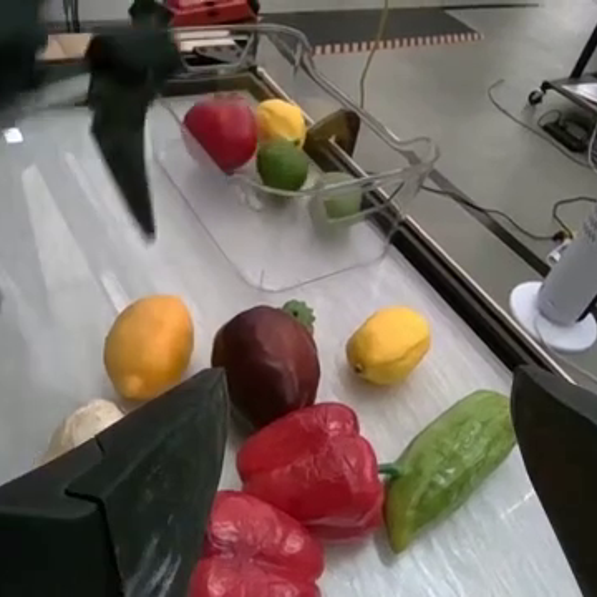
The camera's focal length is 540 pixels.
Would a gripper moving from the red fruit seen at (219, 118) to the lemon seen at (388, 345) need to go rightward in the frame?
Answer: yes
If someone at the camera is told to take the rightmost of the two, which do they pick, the lemon or the red fruit seen at (219, 118)?
Answer: the lemon
If the camera's view of one object were obstructed by the other after lining them up, which would be doing the obstructing, the red pepper seen at (307, 458) or the red fruit seen at (219, 118)?
Answer: the red pepper
